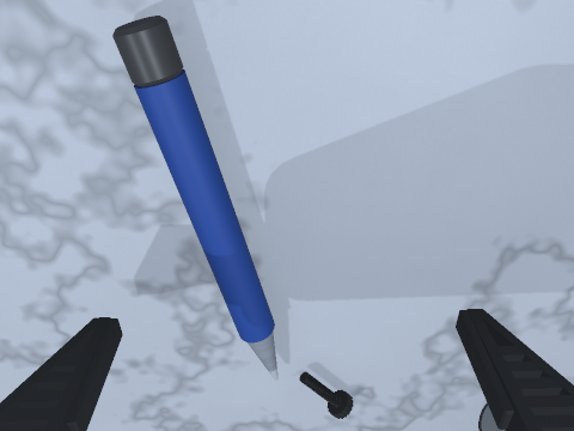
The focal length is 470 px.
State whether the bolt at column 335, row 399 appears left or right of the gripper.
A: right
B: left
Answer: A
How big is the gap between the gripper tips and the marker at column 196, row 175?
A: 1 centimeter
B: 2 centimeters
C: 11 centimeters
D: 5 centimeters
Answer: D
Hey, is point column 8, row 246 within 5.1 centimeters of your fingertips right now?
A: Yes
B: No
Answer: B
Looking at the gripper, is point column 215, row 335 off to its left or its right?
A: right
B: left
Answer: B
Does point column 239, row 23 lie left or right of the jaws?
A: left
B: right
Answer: A
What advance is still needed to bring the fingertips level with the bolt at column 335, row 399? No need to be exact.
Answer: 1 centimeter
